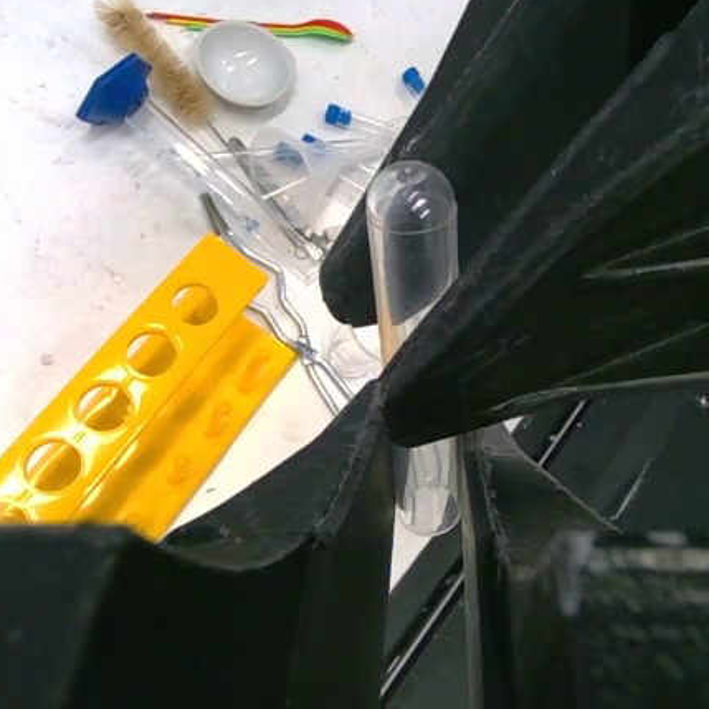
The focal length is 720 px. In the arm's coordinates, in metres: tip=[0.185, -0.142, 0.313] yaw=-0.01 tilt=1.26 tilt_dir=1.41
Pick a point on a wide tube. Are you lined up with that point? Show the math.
Wide tube: at (412, 204)
Going straight down, the gripper lands at: (429, 402)
Gap right in the image ~ -0.023 m
Gap up in the image ~ 0.015 m
Image right, in the arm's axes = (cos(yaw), sin(yaw)) = (cos(-0.01), sin(-0.01)) = (1.000, -0.010)
Image up, in the arm's axes = (-sin(yaw), cos(yaw)) = (0.010, 1.000)
Move = gap right * image right + gap up * image up = -0.023 * (1.000, -0.010) + 0.015 * (0.010, 1.000) = (-0.023, 0.015) m
New position = tip + move = (0.185, -0.142) + (-0.023, 0.015) = (0.162, -0.127) m
Length of the move = sqrt((-0.023)**2 + 0.015**2) = 0.027 m
Lined up (within 0.02 m)? 0.027 >= 0.02, so no
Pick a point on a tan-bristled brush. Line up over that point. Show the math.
Tan-bristled brush: at (177, 85)
Going straight down, the gripper lands at: (429, 402)
Gap right in the image ~ -0.068 m
Gap up in the image ~ 0.262 m
Image right, in the arm's axes = (cos(yaw), sin(yaw)) = (cos(-0.01), sin(-0.01)) = (1.000, -0.010)
Image up, in the arm's axes = (-sin(yaw), cos(yaw)) = (0.010, 1.000)
Move = gap right * image right + gap up * image up = -0.068 * (1.000, -0.010) + 0.262 * (0.010, 1.000) = (-0.065, 0.263) m
New position = tip + move = (0.185, -0.142) + (-0.065, 0.263) = (0.120, 0.121) m
Length of the move = sqrt((-0.065)**2 + 0.263**2) = 0.271 m
Already lined up (within 0.02 m)? 0.271 >= 0.02, so no
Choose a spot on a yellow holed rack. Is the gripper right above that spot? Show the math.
Yellow holed rack: at (114, 456)
Going straight down, the gripper lands at: (429, 402)
Gap right in the image ~ -0.066 m
Gap up in the image ~ 0.014 m, ignoring height (the point only appears below the landing spot because of the viewpoint)
Image right, in the arm's axes = (cos(yaw), sin(yaw)) = (cos(-0.01), sin(-0.01)) = (1.000, -0.010)
Image up, in the arm's axes = (-sin(yaw), cos(yaw)) = (0.010, 1.000)
Move = gap right * image right + gap up * image up = -0.066 * (1.000, -0.010) + 0.014 * (0.010, 1.000) = (-0.066, 0.015) m
New position = tip + move = (0.185, -0.142) + (-0.066, 0.015) = (0.119, -0.127) m
Length of the move = sqrt((-0.066)**2 + 0.015**2) = 0.068 m
Lined up (within 0.02 m)? 0.068 >= 0.02, so no
